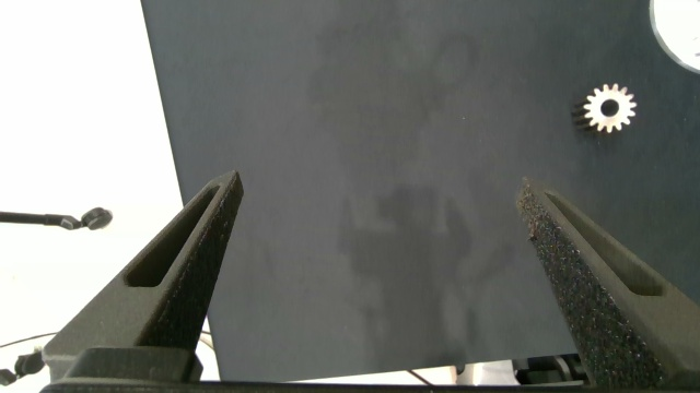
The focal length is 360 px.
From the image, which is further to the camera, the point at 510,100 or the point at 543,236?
the point at 510,100

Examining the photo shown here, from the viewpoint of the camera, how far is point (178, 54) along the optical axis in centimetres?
38.8

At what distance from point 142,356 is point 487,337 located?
371 mm

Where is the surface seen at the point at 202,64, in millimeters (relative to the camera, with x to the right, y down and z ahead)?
(-160, -144, 385)

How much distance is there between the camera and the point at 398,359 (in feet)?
1.24

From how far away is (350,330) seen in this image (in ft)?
1.26

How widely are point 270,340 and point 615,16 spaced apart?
47.5cm

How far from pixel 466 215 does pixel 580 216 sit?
0.26 meters

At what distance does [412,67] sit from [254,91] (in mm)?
168

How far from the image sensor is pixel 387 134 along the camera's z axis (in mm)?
365

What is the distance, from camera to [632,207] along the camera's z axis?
1.100ft

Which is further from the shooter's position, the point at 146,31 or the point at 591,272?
the point at 146,31

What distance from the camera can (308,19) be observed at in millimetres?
367

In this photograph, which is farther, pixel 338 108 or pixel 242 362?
pixel 242 362

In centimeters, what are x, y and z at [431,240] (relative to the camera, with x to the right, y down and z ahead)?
(8.4, 4.6, 36.6)

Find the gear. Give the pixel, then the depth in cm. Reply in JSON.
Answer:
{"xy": [609, 107], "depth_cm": 31.8}

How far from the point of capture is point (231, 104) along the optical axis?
38.4cm

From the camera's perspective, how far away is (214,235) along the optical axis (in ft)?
0.33
